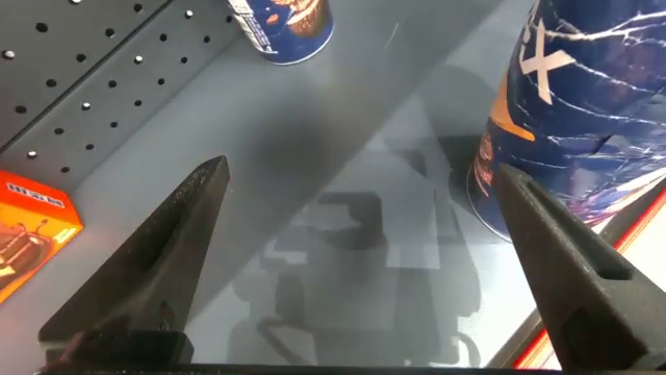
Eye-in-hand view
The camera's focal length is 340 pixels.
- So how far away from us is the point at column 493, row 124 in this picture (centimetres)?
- roughly 13.1 cm
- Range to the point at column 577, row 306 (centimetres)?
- roughly 8.2 cm
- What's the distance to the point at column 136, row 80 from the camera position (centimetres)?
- roughly 25.2 cm
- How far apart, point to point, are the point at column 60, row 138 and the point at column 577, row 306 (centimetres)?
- roughly 30.4 cm
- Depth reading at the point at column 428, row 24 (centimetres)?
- roughly 26.0 cm
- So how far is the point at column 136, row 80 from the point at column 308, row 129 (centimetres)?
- roughly 13.4 cm
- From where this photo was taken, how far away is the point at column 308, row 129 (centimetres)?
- roughly 24.1 cm
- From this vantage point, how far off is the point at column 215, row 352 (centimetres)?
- roughly 19.6 cm
